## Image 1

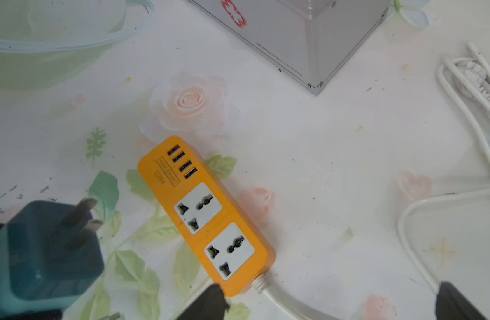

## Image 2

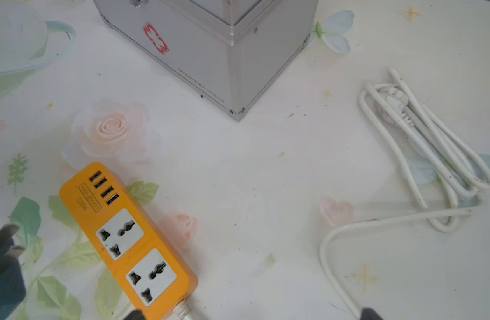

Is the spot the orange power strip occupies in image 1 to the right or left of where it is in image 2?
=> right
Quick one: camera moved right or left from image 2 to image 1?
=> left
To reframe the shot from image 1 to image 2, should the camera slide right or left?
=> right
